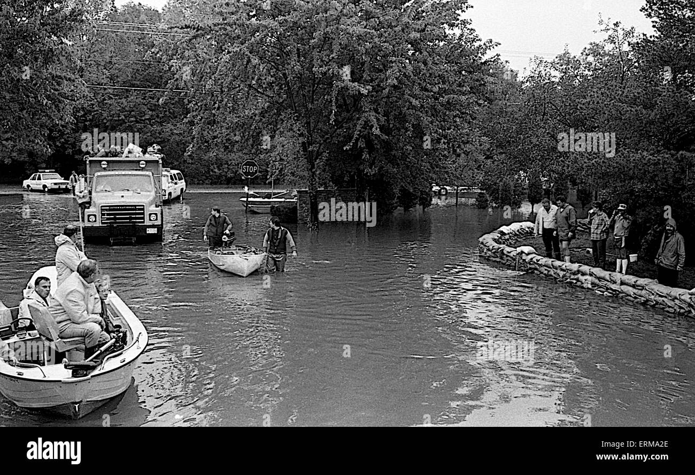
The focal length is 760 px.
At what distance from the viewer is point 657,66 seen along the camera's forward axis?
17.7 meters

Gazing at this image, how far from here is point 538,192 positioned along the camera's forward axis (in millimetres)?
35344

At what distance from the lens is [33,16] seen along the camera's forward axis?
86.3ft

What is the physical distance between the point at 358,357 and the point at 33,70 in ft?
67.4

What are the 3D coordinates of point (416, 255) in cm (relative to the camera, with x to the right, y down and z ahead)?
(211, 54, 2306)

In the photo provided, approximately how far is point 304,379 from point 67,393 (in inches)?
125

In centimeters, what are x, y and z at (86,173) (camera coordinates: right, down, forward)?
(-869, -215, 2528)

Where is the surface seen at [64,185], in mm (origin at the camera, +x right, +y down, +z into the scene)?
(-19710, -3592, 52812)

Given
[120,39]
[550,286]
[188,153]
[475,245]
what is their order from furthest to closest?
[120,39] → [188,153] → [475,245] → [550,286]

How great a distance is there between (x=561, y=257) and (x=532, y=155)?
10784mm

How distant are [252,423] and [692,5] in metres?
14.5

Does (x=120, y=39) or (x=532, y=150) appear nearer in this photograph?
(x=532, y=150)

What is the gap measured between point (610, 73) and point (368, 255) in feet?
48.4

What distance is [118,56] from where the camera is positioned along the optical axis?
66.3 m

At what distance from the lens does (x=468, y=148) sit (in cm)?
3219

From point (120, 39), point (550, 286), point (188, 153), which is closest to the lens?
point (550, 286)

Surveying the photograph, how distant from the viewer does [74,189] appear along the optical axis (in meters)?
34.4

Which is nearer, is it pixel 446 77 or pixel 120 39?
pixel 446 77

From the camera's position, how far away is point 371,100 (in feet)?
92.8

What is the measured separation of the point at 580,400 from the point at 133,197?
17844 millimetres

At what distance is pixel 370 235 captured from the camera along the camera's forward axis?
93.2ft

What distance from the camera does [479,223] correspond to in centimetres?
3472

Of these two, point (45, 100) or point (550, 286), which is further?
point (45, 100)
